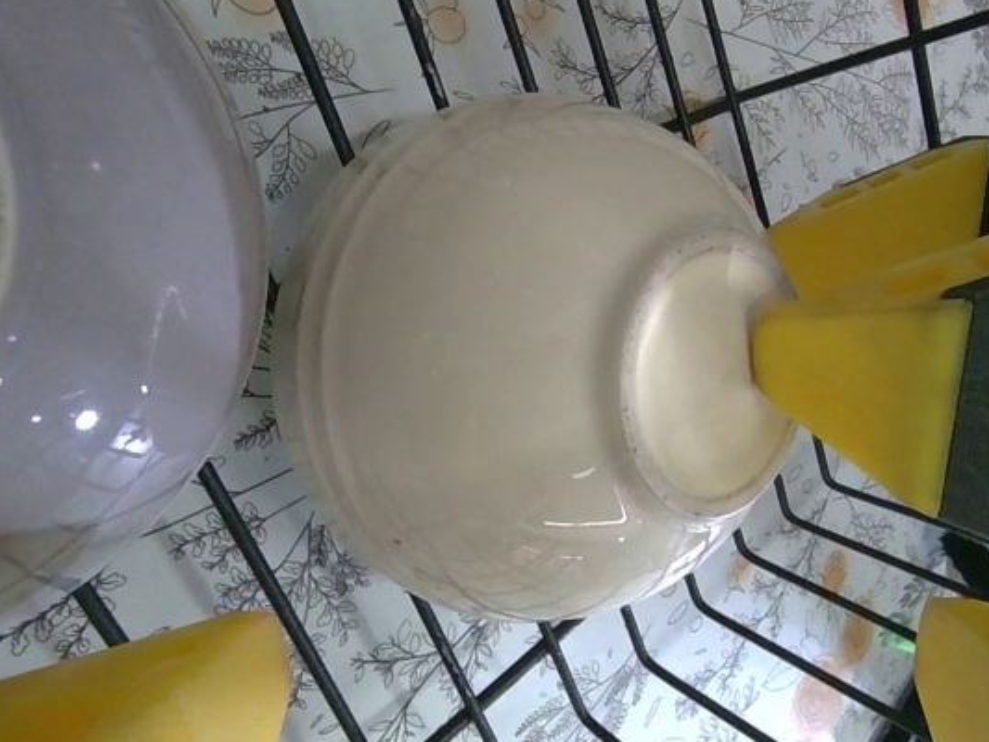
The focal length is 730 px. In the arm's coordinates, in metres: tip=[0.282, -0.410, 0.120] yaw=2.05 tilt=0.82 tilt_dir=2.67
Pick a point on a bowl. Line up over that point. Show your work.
Bowl: pixel (529, 422)
Going straight down, the gripper lands at: (463, 583)
Offset right in the image ≈ 0.005 m
Offset up in the image ≈ 0.027 m
Image right, in the arm's axes = (cos(yaw), sin(yaw)) = (cos(2.05), sin(2.05)) = (-0.461, 0.887)
Image up, in the arm's axes = (-sin(yaw), cos(yaw)) = (-0.887, -0.461)
Move = offset right × image right + offset up × image up = 0.005 × (-0.461, 0.887) + 0.027 × (-0.887, -0.461) = (-0.026, -0.008) m
Goal = tip + move = (0.282, -0.410) + (-0.026, -0.008) = (0.256, -0.418) m
Distance to move = √((-0.026)² + (-0.008)²) = 0.027 m
Lined up to begin with (within 0.02 m)? 0.027 ≥ 0.02, so no
